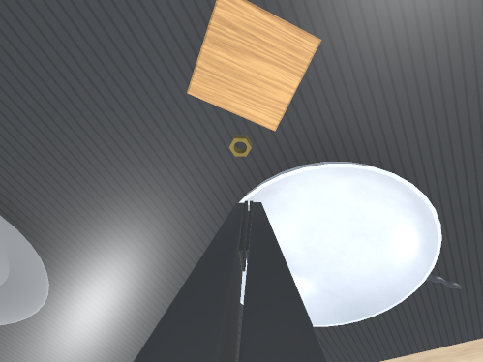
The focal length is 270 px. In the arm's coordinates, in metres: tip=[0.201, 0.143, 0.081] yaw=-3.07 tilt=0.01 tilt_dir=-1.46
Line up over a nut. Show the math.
Nut: at (240, 151)
Spot straight below the gripper: (257, 120)
Offset right in the picture ≈ -0.016 m
Offset up in the picture ≈ -0.025 m
Picture right, in the arm's axes = (cos(yaw), sin(yaw)) = (cos(-3.07), sin(-3.07)) = (-0.997, -0.072)
Picture up, in the arm's axes = (-sin(yaw), cos(yaw)) = (0.072, -0.997)
Move = offset right × picture right + offset up × picture up = -0.016 × (-0.997, -0.072) + (-0.025) × (0.072, -0.997) = (0.014, 0.026) m
Target = tip + move = (0.201, 0.143) + (0.014, 0.026) = (0.215, 0.169) m
Distance to move = √(0.014² + 0.026²) = 0.030 m
Lined up already (within 0.02 m)? 0.030 ≥ 0.02, so no
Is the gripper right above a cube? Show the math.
Cube: at (251, 61)
Spot straight below the gripper: (257, 120)
Offset right in the picture ≈ 0.002 m
Offset up in the picture ≈ 0.052 m
Picture right, in the arm's axes = (cos(yaw), sin(yaw)) = (cos(-3.07), sin(-3.07)) = (-0.997, -0.072)
Picture up, in the arm's axes = (-sin(yaw), cos(yaw)) = (0.072, -0.997)
Move = offset right × picture right + offset up × picture up = 0.002 × (-0.997, -0.072) + 0.052 × (0.072, -0.997) = (0.002, -0.052) m
Target = tip + move = (0.201, 0.143) + (0.002, -0.052) = (0.203, 0.091) m
Distance to move = √(0.002² + (-0.052)²) = 0.052 m
Lined up (within 0.02 m)? 0.052 ≥ 0.02, so no
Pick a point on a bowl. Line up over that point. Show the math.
Bowl: at (349, 237)
Spot straight below the gripper: (257, 120)
Offset right in the picture ≈ 0.086 m
Offset up in the picture ≈ -0.126 m
Picture right, in the arm's axes = (cos(yaw), sin(yaw)) = (cos(-3.07), sin(-3.07)) = (-0.997, -0.072)
Picture up, in the arm's axes = (-sin(yaw), cos(yaw)) = (0.072, -0.997)
Move = offset right × picture right + offset up × picture up = 0.086 × (-0.997, -0.072) + (-0.126) × (0.072, -0.997) = (-0.095, 0.119) m
Target = tip + move = (0.201, 0.143) + (-0.095, 0.119) = (0.106, 0.262) m
Distance to move = √((-0.095)² + 0.119²) = 0.152 m
Lined up already (within 0.02 m)? 0.152 ≥ 0.02, so no
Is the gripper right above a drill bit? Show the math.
Drill bit: at (443, 281)
Spot straight below the gripper: (257, 120)
Offset right in the picture ≈ 0.195 m
Offset up in the picture ≈ -0.191 m
Picture right, in the arm's axes = (cos(yaw), sin(yaw)) = (cos(-3.07), sin(-3.07)) = (-0.997, -0.072)
Picture up, in the arm's axes = (-sin(yaw), cos(yaw)) = (0.072, -0.997)
Move = offset right × picture right + offset up × picture up = 0.195 × (-0.997, -0.072) + (-0.191) × (0.072, -0.997) = (-0.208, 0.176) m
Target = tip + move = (0.201, 0.143) + (-0.208, 0.176) = (-0.007, 0.319) m
Distance to move = √((-0.208)² + 0.176²) = 0.272 m
Lined up (within 0.02 m)? 0.272 ≥ 0.02, so no
